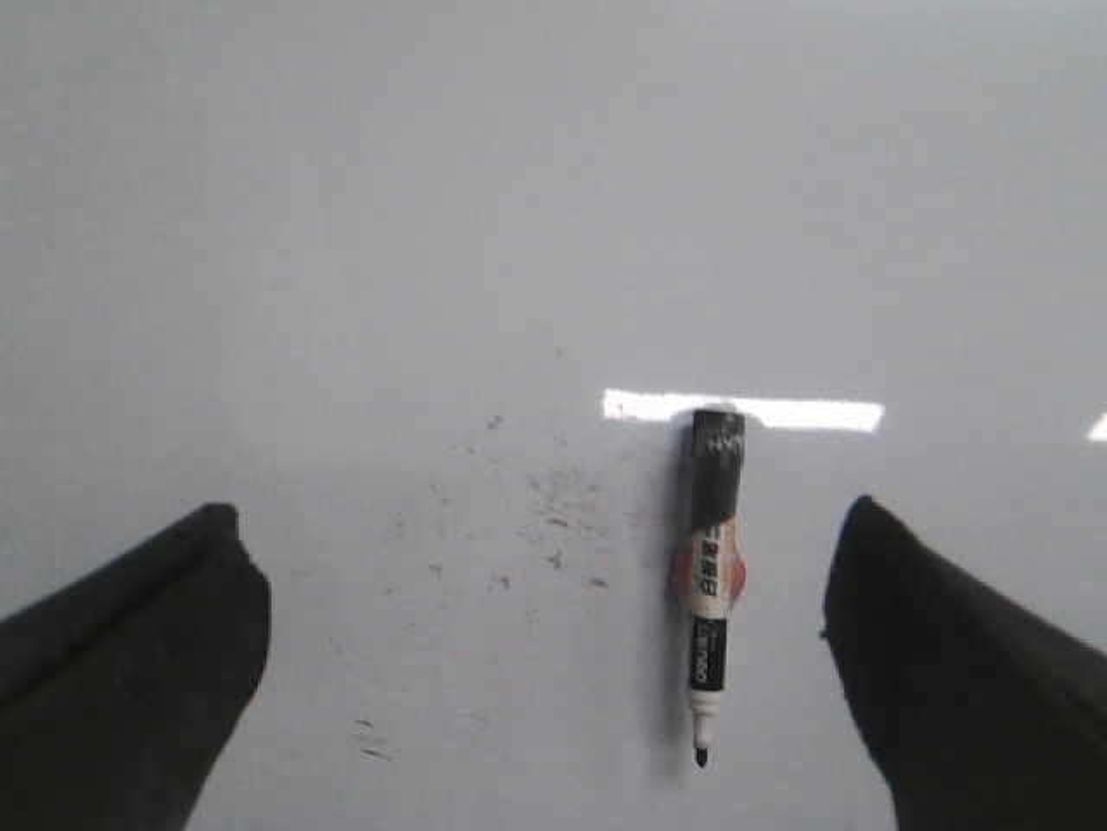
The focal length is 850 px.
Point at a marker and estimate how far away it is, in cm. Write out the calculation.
Pixel: (710, 570)
Opposite edges: (709, 411), (709, 747)
Size in the image = 747 − 411 = 336 px
True size ≈ 13.1 cm
Distance from the camera = focal length × true size / size in the image = 850 × 13.1 / 336 = 33.1 cm
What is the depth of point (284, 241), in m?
0.369
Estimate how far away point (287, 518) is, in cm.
36.3
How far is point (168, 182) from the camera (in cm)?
37.0
